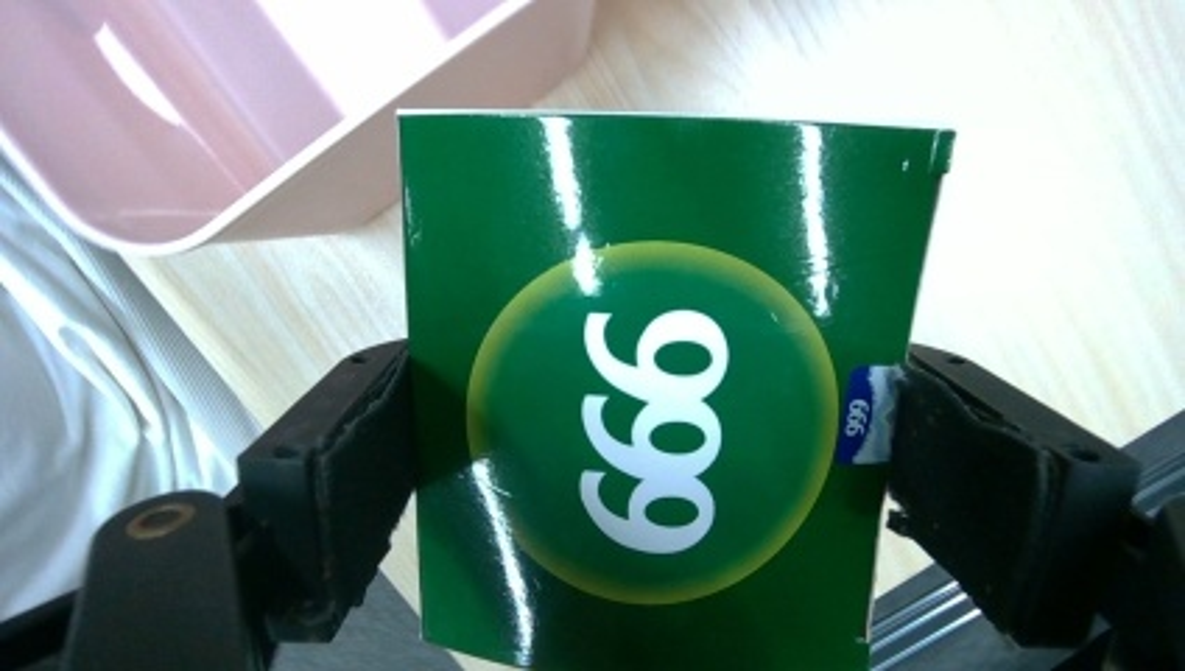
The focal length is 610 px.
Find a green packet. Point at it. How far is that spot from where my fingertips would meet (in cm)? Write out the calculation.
Where the fingertips would meet: pixel (639, 370), depth ≈ 11.2 cm
Green packet: pixel (663, 261), depth ≈ 8.1 cm
Ahead = object depth - fingertip depth = 8.1 - 11.2 = -3.1 cm
Right of the fingertips ≈ 0.1 cm
Down from the fingertips ≈ -1.6 cm
Straight-line distance = sqrt(ahead^2 + right^2 + down^2) = sqrt((-3.1)^2 + 0.1^2 + (-1.6)^2) = 3.5 cm
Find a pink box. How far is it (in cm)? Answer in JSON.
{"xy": [199, 113], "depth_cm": 25.6}
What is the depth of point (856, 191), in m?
0.08
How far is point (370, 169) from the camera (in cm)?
18.4
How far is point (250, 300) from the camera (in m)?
0.27
